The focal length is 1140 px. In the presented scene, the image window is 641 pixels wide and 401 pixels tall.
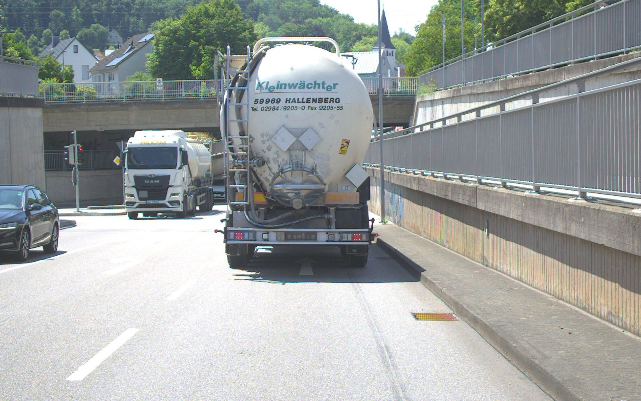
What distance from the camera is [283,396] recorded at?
8.27 metres

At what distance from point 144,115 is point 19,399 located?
2613 inches

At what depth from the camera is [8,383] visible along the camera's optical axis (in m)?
8.64

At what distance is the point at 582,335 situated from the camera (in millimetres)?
10366

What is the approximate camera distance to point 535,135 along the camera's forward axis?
49.3ft

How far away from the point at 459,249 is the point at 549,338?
12766 millimetres

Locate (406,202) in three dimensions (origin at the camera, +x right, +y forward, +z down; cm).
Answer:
(285, 3686, 20)

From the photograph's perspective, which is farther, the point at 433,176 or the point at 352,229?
the point at 433,176

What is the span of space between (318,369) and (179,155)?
142ft

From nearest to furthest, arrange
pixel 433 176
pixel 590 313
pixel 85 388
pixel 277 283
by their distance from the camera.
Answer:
1. pixel 85 388
2. pixel 590 313
3. pixel 277 283
4. pixel 433 176

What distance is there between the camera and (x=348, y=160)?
18158 millimetres

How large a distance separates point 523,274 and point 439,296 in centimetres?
123

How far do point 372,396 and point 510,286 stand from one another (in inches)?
280

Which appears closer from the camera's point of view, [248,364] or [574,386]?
[574,386]

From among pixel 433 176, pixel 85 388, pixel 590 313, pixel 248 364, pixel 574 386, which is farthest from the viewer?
pixel 433 176

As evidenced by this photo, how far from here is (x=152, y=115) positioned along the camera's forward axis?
7345 cm

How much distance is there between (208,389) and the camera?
8585mm

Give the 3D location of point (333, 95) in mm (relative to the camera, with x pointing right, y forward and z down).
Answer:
(229, 17898, -1562)

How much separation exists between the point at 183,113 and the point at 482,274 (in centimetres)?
5828

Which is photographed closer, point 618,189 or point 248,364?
point 248,364

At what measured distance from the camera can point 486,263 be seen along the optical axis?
62.6 feet

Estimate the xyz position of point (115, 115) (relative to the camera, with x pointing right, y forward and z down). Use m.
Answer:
(-12.98, 73.09, -5.14)

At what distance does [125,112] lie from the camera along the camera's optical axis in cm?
7321
